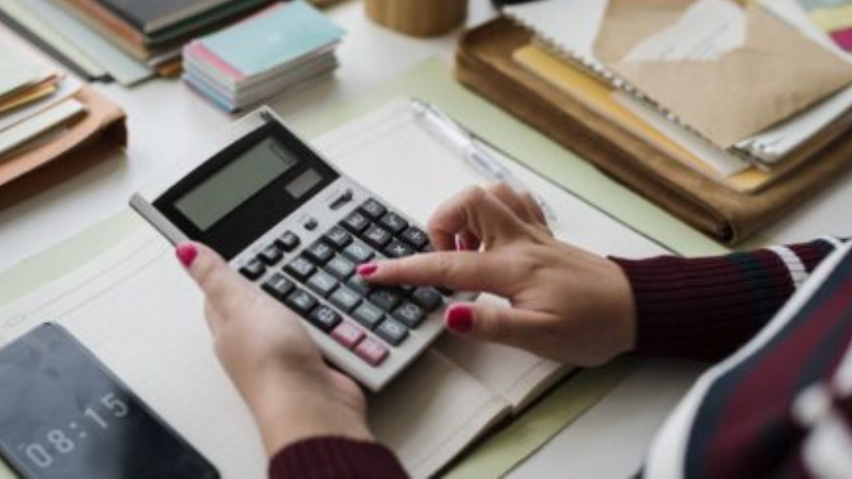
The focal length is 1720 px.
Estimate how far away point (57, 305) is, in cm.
88.9
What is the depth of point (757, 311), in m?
0.904
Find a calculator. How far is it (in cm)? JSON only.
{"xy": [303, 241], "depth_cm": 89.1}
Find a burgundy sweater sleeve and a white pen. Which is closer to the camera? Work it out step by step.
Burgundy sweater sleeve: at (714, 298), depth ≈ 90.5 cm
White pen: at (473, 151), depth ≈ 100.9 cm
Depths: 90.5 < 100.9
Answer: burgundy sweater sleeve
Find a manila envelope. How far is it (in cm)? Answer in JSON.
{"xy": [725, 79], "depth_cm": 105.0}
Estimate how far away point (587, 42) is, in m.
1.078
